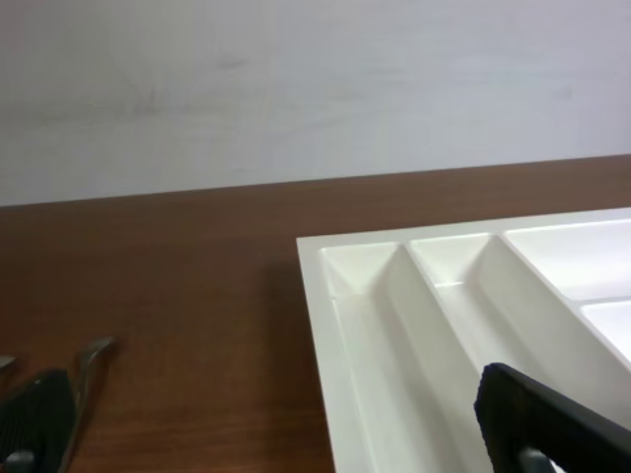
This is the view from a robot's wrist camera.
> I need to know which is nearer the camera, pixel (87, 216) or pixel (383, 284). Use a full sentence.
Between pixel (383, 284) and pixel (87, 216), the nearer to the camera turns out to be pixel (383, 284).
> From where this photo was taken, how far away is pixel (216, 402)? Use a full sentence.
The range from the camera to pixel (216, 402) is 29.1 centimetres.
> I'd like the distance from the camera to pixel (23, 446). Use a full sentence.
The depth of pixel (23, 446) is 7.4 centimetres.
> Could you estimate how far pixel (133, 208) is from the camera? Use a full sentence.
The depth of pixel (133, 208) is 56.6 centimetres.
